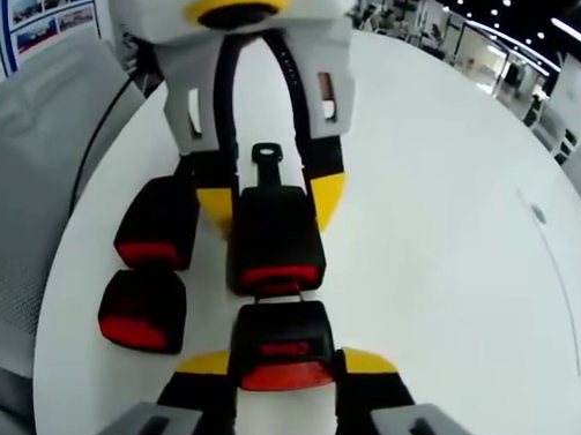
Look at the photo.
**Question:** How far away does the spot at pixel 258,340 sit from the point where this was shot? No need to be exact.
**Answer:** The spot at pixel 258,340 sits about 4 inches away.

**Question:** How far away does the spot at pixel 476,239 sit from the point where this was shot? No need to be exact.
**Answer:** The spot at pixel 476,239 sits about 7 inches away.

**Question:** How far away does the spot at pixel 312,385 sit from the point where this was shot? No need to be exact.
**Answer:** The spot at pixel 312,385 sits about 4 inches away.

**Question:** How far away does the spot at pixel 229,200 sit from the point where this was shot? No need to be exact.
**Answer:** The spot at pixel 229,200 sits about 5 inches away.

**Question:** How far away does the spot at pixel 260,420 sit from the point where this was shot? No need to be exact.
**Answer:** The spot at pixel 260,420 sits about 4 inches away.

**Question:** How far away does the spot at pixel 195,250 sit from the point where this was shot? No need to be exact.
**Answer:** The spot at pixel 195,250 sits about 6 inches away.

